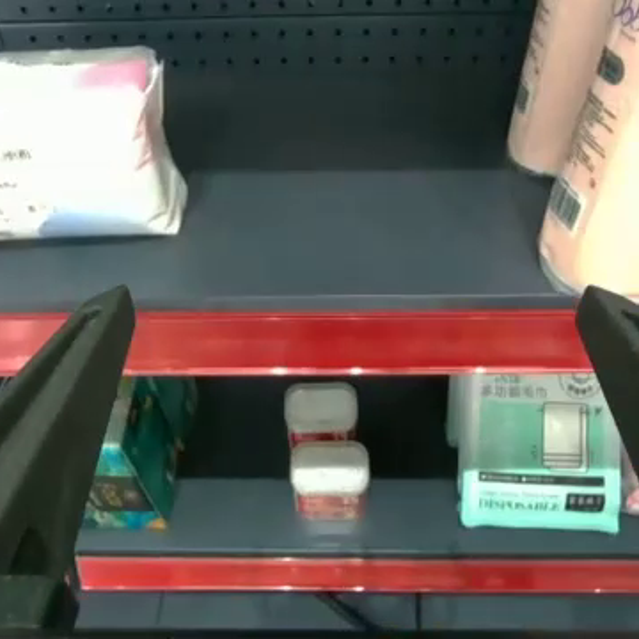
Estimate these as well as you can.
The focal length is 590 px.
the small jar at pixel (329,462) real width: 7.8cm.
